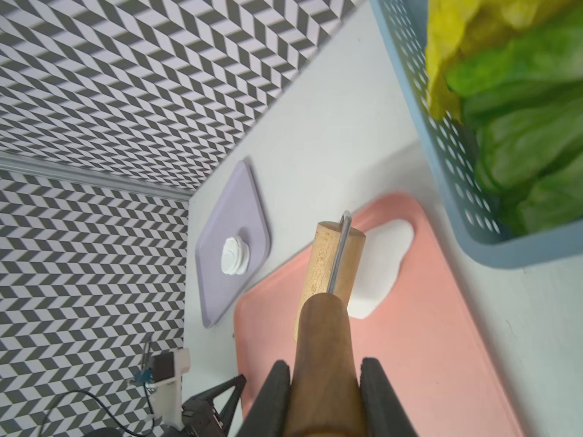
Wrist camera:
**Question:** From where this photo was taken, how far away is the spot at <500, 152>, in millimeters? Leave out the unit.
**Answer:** 131

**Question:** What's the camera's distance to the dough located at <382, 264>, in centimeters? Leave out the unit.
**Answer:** 23.7

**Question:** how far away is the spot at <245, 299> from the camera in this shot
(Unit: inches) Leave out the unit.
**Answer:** 17.3

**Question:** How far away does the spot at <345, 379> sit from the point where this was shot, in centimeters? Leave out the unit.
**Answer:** 6.8

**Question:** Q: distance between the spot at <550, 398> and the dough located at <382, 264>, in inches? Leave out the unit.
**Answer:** 5.4

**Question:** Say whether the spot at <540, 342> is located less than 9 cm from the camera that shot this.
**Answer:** no

